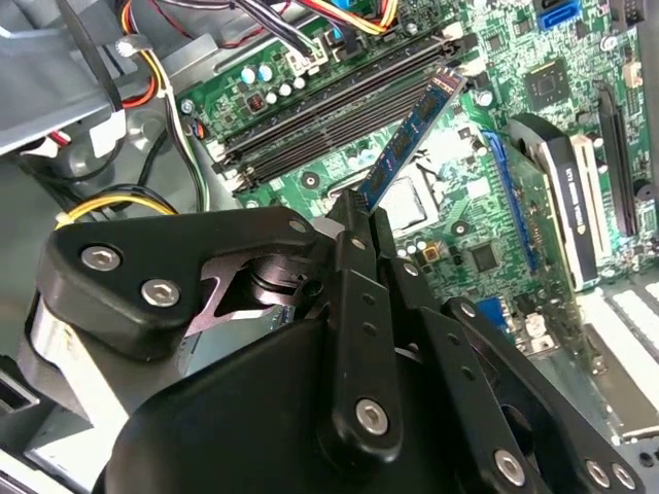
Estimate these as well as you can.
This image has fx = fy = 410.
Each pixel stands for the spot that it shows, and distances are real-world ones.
distance from pixel (509,291) to pixel (178,151)? around 25.1 cm
Distance between pixel (162,319) and pixel (255,253) please around 3.7 cm
When you look at this picture and think about how far things are from the camera, which would you say is nearer, pixel (200,415) or pixel (273,258)? pixel (200,415)
